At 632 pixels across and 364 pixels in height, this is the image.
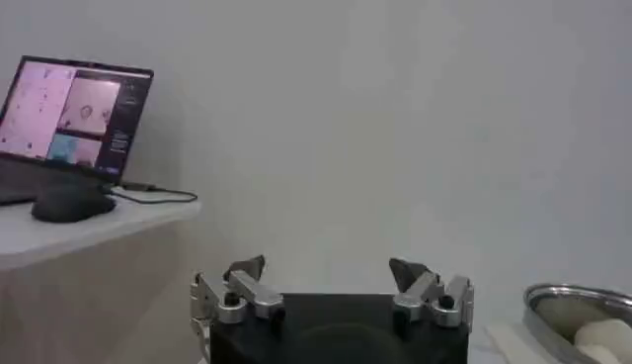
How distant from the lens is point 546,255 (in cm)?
59.8

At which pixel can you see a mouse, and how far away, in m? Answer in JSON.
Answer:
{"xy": [69, 203], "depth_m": 0.445}

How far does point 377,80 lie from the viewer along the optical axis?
65.2 cm

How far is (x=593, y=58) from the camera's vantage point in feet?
1.80

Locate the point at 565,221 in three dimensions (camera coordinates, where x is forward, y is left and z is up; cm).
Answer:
(58.4, -45.4, -7.0)

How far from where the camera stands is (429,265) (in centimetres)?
65.7

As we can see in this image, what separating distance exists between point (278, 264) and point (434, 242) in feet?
1.12

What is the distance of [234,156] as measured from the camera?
75.5 cm

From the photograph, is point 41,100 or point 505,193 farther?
point 41,100

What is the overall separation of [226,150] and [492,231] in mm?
587

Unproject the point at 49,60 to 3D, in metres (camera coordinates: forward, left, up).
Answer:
(0.785, 0.641, 0.295)

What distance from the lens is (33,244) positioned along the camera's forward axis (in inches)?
14.14

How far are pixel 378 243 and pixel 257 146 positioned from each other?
34.0cm

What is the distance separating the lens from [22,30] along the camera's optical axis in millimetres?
915

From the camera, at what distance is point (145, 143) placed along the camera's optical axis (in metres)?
0.82

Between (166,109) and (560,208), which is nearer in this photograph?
(560,208)

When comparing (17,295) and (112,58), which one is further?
(17,295)

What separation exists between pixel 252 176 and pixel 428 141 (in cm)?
38.6

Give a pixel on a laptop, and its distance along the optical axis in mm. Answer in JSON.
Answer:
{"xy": [74, 109], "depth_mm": 734}
